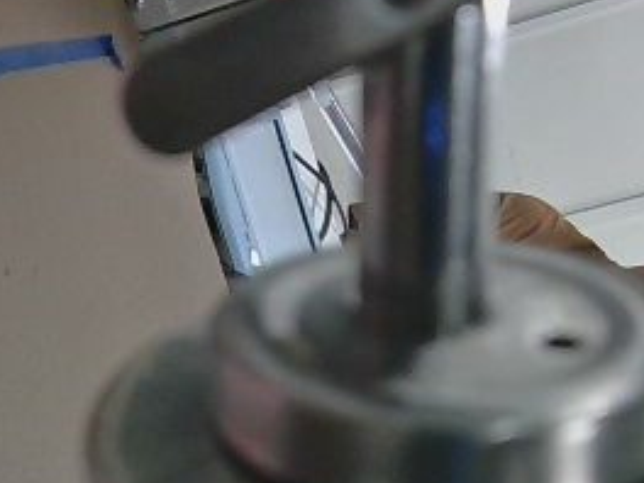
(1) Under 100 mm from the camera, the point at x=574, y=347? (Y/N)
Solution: N
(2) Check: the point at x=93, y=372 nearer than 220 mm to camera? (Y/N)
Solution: N
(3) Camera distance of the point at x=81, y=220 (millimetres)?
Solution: 470 mm or so.
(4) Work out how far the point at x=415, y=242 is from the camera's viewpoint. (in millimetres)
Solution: 175 mm from the camera.
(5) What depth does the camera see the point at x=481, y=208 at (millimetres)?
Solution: The point at x=481, y=208 sits about 179 mm away.
